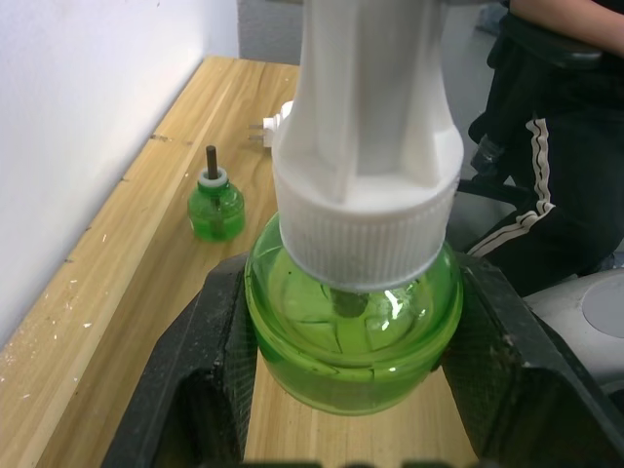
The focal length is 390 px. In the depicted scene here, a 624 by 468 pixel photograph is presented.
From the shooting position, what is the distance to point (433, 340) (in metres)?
0.07

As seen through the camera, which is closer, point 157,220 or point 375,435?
point 375,435

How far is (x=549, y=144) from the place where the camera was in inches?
31.96

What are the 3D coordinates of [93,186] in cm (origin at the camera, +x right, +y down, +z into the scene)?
(-18.3, -3.8, 32.5)

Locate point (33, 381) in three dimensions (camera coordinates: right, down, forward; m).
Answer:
(-0.164, 0.089, 0.227)

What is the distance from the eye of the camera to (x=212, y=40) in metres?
0.58

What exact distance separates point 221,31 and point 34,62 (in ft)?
1.46

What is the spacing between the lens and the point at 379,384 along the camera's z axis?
6.8 cm

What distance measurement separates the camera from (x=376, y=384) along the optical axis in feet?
0.22

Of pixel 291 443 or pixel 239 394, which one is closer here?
pixel 239 394

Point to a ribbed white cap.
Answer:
(363, 166)

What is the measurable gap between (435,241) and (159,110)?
0.44 meters

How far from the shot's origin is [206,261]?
0.29 metres

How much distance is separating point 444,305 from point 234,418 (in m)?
0.04

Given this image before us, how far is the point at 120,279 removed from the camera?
278 mm

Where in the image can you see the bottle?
[353, 323]

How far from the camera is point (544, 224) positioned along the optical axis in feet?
2.56

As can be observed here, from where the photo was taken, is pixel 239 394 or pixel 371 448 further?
pixel 371 448

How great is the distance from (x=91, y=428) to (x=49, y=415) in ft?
0.09
